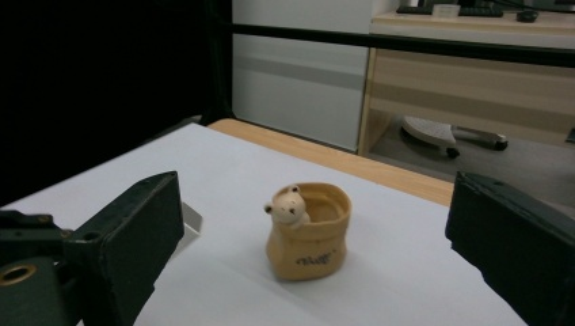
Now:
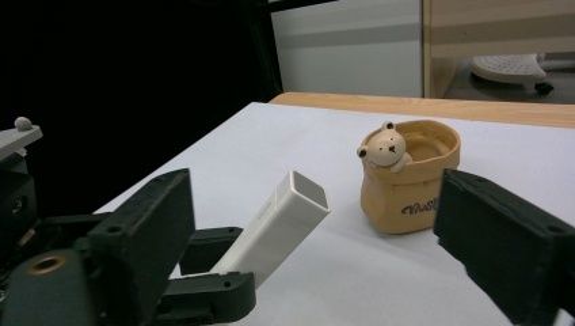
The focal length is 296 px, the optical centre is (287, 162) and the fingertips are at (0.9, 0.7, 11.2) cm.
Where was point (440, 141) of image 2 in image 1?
[338, 204]
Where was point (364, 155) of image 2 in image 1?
[269, 211]
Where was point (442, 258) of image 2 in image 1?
[324, 307]
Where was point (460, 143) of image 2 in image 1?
[351, 210]
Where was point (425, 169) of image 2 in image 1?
[318, 230]
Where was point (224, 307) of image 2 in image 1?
out of view
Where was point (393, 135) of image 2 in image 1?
[296, 198]
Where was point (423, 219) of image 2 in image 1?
[314, 270]
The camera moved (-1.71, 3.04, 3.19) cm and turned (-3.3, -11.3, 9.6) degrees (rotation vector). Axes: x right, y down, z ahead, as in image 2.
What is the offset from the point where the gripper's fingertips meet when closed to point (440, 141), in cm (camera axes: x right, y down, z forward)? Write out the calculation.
Match in image 1: (338, 204)
Lens distortion: small
Without the rotation = (338, 204) rotated by (3.3, 11.3, -9.6) degrees = (406, 174)
Disparity in x = 406 − 440 = -34 px
Pixels from centre = 406 − 287 = 119 px
Depth = (focal length × move right − pixels from centre × move ahead) / disparity = (296 × (-1.71) − 119 × 3.19) / (-34) = (-506.16 − 379.61) / (-34) = -885.77 / (-34) = 26.1 cm
Right of the camera = (x − centre x) × depth / focal length = (440 − 287) × 26.1 / 296 = 13.5 cm
Down from the camera = (y − centre y) × depth / focal length = (141 − 162) × 26.1 / 296 = -1.9 cm
From the fingertips = (right, down, depth) − fingertips = (13.5, -1.9, 26.1) − (0.9, 0.7, 11.2) = (12.6, -2.6, 14.9) cm
Is that point where the fingertips would close? no
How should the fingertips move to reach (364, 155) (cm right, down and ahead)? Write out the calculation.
Match in image 1: (269, 211)
Lens distortion: small
Without the rotation = (269, 211) rotated by (3.3, 11.3, -9.6) degrees = (334, 191)
Disparity in y = 191 − 155 = 36 px
Pixels from centre = 191 − 162 = 29 px
Depth = (focal length × move down − pixels from centre × move ahead) / disparity = (296 × 3.04 − 29 × 3.19) / 36 = (899.84 − 92.51) / 36 = 807.33 / 36 = 22.4 cm
Right of the camera = (x − centre x) × depth / focal length = (364 − 287) × 22.4 / 296 = 5.8 cm
Down from the camera = (y − centre y) × depth / focal length = (155 − 162) × 22.4 / 296 = -0.5 cm
From the fingertips = (right, down, depth) − fingertips = (5.8, -0.5, 22.4) − (0.9, 0.7, 11.2) = (4.9, -1.2, 11.2) cm
Is that point where the fingertips would close? no
